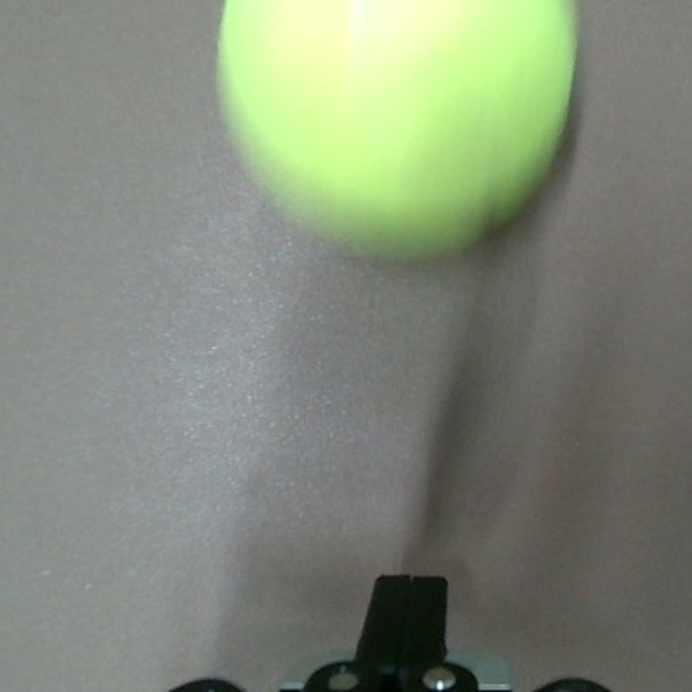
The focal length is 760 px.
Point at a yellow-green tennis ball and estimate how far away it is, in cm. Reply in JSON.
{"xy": [400, 18], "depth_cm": 13.9}
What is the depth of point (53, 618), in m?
0.16
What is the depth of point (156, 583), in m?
0.17
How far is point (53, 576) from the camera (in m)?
0.17
